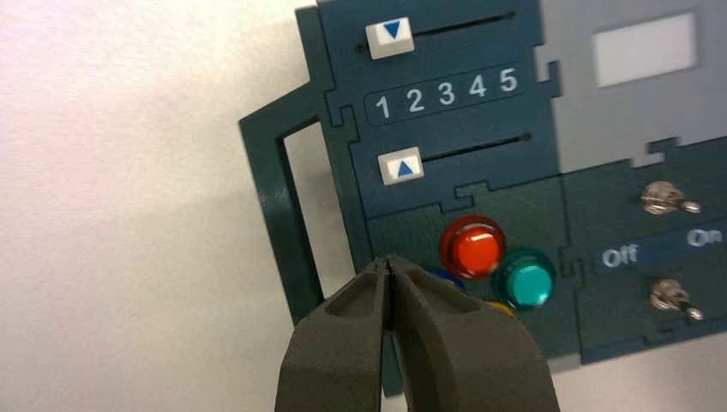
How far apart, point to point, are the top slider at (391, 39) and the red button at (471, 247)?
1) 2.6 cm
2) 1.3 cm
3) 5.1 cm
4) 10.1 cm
4

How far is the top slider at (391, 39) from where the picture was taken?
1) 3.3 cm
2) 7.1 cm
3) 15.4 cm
3

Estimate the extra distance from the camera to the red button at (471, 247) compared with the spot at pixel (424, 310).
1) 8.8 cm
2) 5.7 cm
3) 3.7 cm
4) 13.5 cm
1

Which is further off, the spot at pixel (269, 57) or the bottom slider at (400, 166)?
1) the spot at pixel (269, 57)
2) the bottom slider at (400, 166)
1

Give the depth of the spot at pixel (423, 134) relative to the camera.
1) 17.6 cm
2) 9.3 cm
1

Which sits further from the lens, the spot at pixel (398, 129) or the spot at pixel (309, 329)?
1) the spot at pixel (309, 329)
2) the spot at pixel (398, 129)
2

